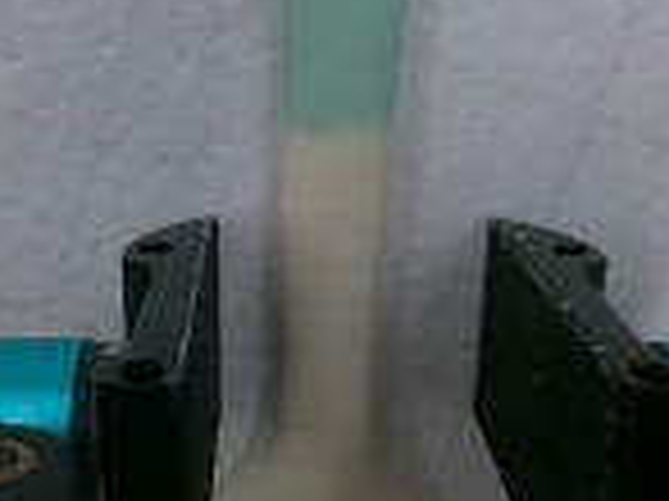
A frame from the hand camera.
please estimate depth for the spoon at pixel (348, 138)
(Unit: cm) Round it.
10 cm

please estimate depth for the surface at (366, 380)
(Unit: cm) Round it.
11 cm

please estimate depth for the surface at (343, 480)
(Unit: cm) Round it.
11 cm

please estimate depth for the surface at (52, 289)
(Unit: cm) Round it.
11 cm

please estimate depth for the surface at (516, 384)
(Unit: cm) Round it.
9 cm

please estimate depth for the surface at (188, 352)
(Unit: cm) Round it.
7 cm

Distance of the surface at (325, 79) from the lens? (Unit: cm) Round it.
10 cm

What's the 3D distance the surface at (52, 289) to the spoon at pixel (348, 138)? (Unit: cm) Round it.
4 cm

